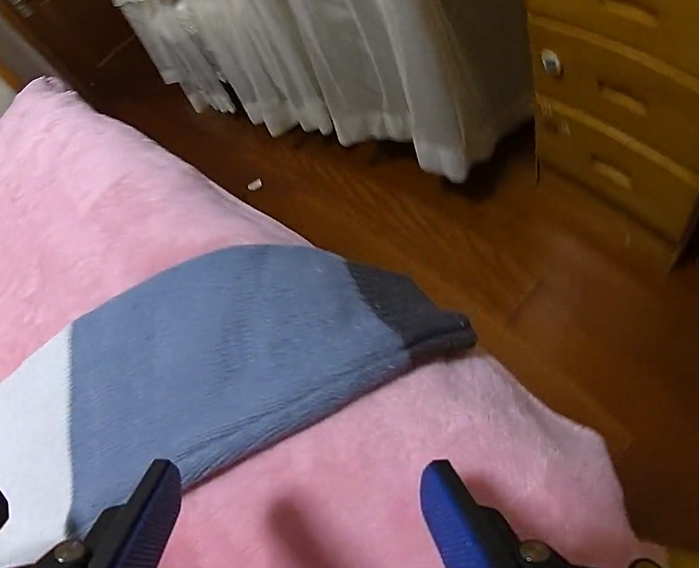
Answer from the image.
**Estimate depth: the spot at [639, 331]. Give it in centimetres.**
Depth: 60.9 cm.

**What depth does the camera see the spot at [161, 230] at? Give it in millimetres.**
Maybe 248 mm.

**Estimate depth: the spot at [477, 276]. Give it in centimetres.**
Around 75.8 cm.

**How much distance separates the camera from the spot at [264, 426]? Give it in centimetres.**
Estimated at 15.1 cm.

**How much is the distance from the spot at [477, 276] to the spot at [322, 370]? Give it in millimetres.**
The distance is about 645 mm.

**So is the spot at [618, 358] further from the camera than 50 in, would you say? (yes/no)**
no

